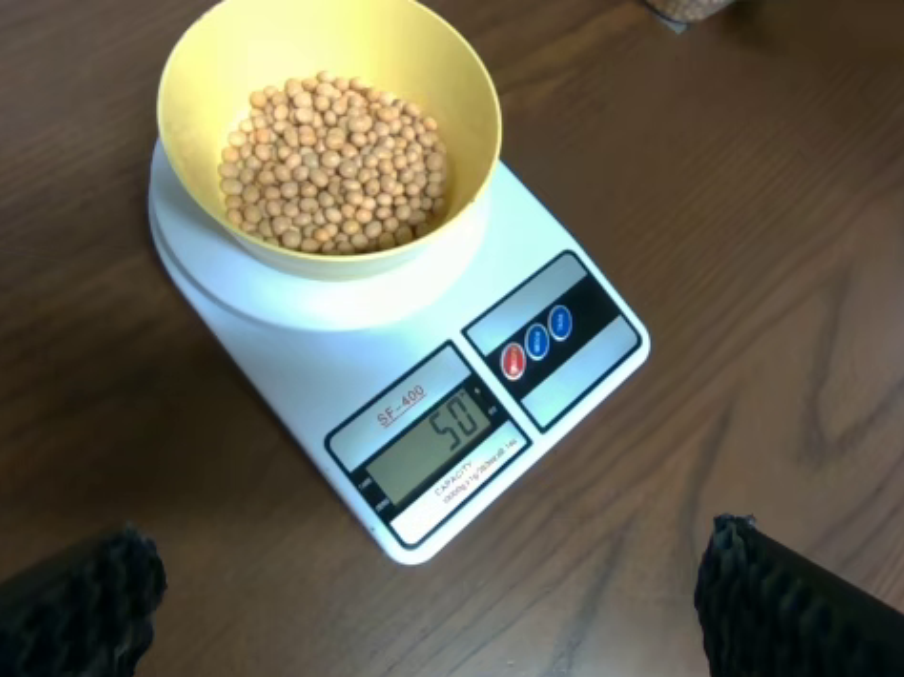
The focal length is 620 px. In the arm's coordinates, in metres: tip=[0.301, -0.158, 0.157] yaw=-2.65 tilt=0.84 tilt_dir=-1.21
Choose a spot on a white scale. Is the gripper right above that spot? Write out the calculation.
White scale: at (428, 369)
Going straight down, the gripper lands at: (374, 579)
Gap right in the picture ≈ 0.017 m
Gap up in the picture ≈ 0.081 m
Picture right, in the arm's axes = (cos(yaw), sin(yaw)) = (cos(-2.65), sin(-2.65)) = (-0.882, -0.472)
Picture up, in the arm's axes = (-sin(yaw), cos(yaw)) = (0.472, -0.882)
Move = gap right × picture right + gap up × picture up = 0.017 × (-0.882, -0.472) + 0.081 × (0.472, -0.882) = (0.023, -0.079) m
Goal = tip + move = (0.301, -0.158) + (0.023, -0.079) = (0.324, -0.237) m
Length of the move = √(0.023² + (-0.079)²) = 0.082 m
Lined up (within 0.02 m)? 0.082 ≥ 0.02, so no
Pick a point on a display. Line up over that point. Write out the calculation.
Display: at (454, 426)
Going straight down, the gripper lands at: (374, 579)
Gap right in the picture ≈ 0.029 m
Gap up in the picture ≈ 0.059 m
Picture right, in the arm's axes = (cos(yaw), sin(yaw)) = (cos(-2.65), sin(-2.65)) = (-0.882, -0.472)
Picture up, in the arm's axes = (-sin(yaw), cos(yaw)) = (0.472, -0.882)
Move = gap right × picture right + gap up × picture up = 0.029 × (-0.882, -0.472) + 0.059 × (0.472, -0.882) = (0.002, -0.066) m
Goal = tip + move = (0.301, -0.158) + (0.002, -0.066) = (0.303, -0.224) m
Length of the move = √(0.002² + (-0.066)²) = 0.066 m
Already lined up (within 0.02 m)? 0.066 ≥ 0.02, so no
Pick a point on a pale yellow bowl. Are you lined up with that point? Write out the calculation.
Pale yellow bowl: at (260, 41)
Going straight down, the gripper lands at: (374, 579)
Gap right in the picture ≈ -0.058 m
Gap up in the picture ≈ 0.198 m
Picture right, in the arm's axes = (cos(yaw), sin(yaw)) = (cos(-2.65), sin(-2.65)) = (-0.882, -0.472)
Picture up, in the arm's axes = (-sin(yaw), cos(yaw)) = (0.472, -0.882)
Move = gap right × picture right + gap up × picture up = -0.058 × (-0.882, -0.472) + 0.198 × (0.472, -0.882) = (0.145, -0.147) m
Goal = tip + move = (0.301, -0.158) + (0.145, -0.147) = (0.446, -0.305) m
Length of the move = √(0.145² + (-0.147)²) = 0.206 m
Lined up (within 0.02 m)? 0.206 ≥ 0.02, so no
